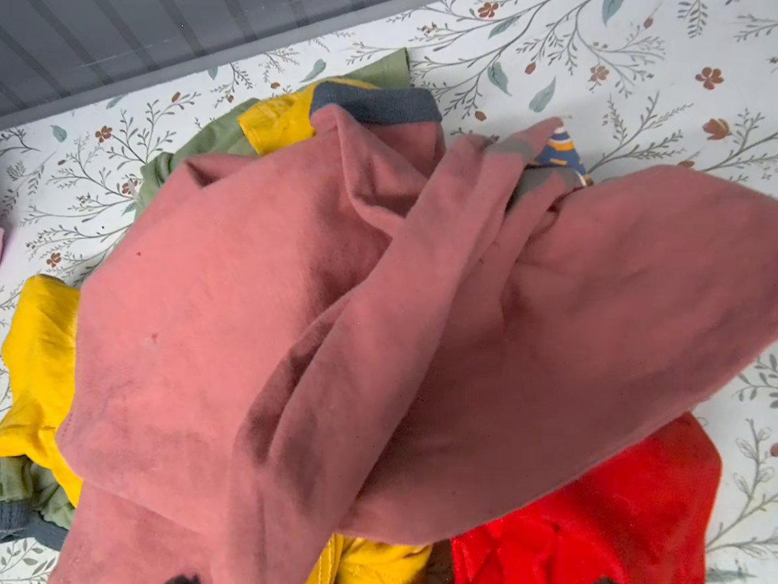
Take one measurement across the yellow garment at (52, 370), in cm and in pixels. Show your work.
Real size ~ 11.6 cm
Endpoints: (32, 461), (71, 287)
Apparent size = sqrt((71 - 32)**2 + (461 - 287)**2) = 178 px
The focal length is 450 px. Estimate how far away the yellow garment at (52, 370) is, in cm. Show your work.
Depth = focal length * real size / apparent size = 450 * 11.6 / 178 = 29.3 cm
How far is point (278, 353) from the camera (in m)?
0.172
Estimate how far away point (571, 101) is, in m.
0.326
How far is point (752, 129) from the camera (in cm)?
28.9
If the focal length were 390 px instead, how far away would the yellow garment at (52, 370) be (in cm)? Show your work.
Depth = focal length * real size / apparent size = 390 * 11.6 / 178 = 25.4 cm
